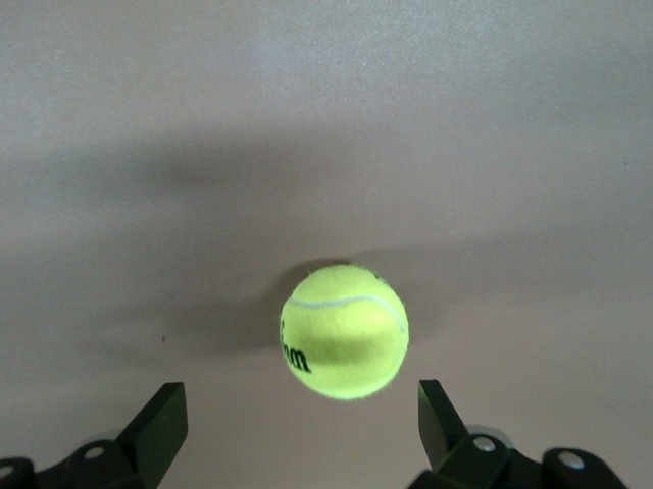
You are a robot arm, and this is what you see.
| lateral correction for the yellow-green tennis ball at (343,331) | right |
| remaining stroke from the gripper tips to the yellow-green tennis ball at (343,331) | 16 mm |
